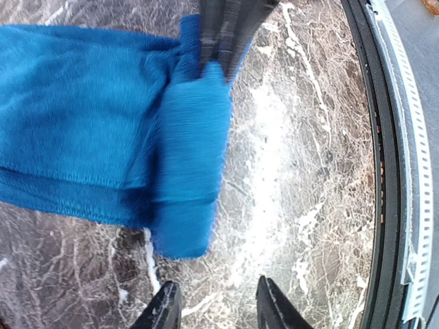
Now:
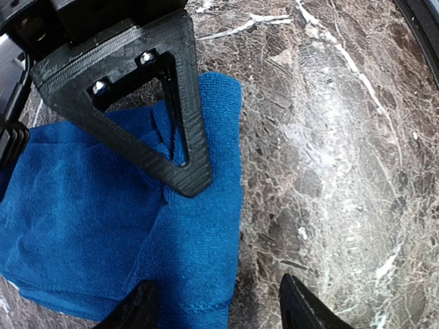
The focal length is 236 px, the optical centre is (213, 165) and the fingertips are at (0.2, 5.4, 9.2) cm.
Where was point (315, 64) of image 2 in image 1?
[284, 62]
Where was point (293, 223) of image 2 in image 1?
[243, 155]
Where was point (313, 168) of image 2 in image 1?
[266, 123]
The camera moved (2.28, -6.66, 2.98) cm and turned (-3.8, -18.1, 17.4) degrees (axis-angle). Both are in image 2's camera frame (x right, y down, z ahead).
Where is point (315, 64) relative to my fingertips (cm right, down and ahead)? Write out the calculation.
In image 1: (284, 62)
Lens distortion: too large to triangulate
Depth ≈ 13.8 cm
Right of the camera ≈ 6.8 cm
Down from the camera ≈ -6.7 cm
Offset = (right, down, depth) - fingertips = (6.8, -6.7, 13.8) - (0.2, 5.4, 9.2) = (6.6, -12.1, 4.6) cm
Between the fingers? no
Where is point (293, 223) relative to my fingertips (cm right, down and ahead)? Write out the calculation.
In image 1: (243, 155)
Lens distortion: small
With the camera's turn undone = (243, 155) rotated by (3.8, 18.1, -17.4) degrees = (316, 116)
Parallax in y = 116 - 223 = -107 px
Pixels from centre = 116 - 165 = -49 px
Depth = (focal length × move down - pixels from centre × move ahead) / parallax = (236 × (-6.66) - (-49) × 2.98) / (-107) = (-1571.76 - (-146.02)) / (-107) = -1425.74 / (-107) = 13.3 cm
Right of the camera ≈ 4.8 cm
Down from the camera ≈ 3.5 cm
Offset = (right, down, depth) - fingertips = (4.8, 3.5, 13.3) - (0.2, 5.4, 9.2) = (4.6, -1.9, 4.1) cm
Between the fingers? no
